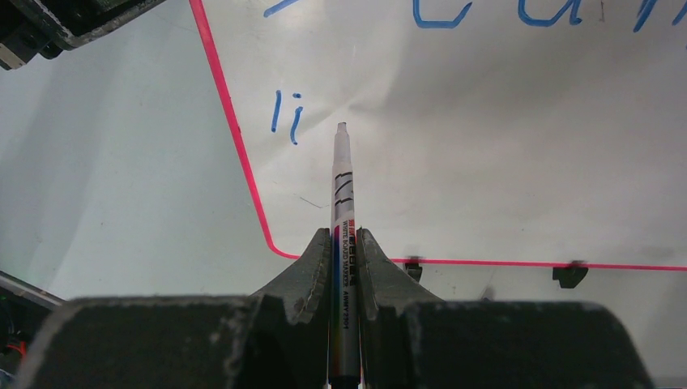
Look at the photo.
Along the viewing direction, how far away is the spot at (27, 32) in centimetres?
13.4
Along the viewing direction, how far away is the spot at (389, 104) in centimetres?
19.5
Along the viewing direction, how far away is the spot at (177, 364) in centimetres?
3.0
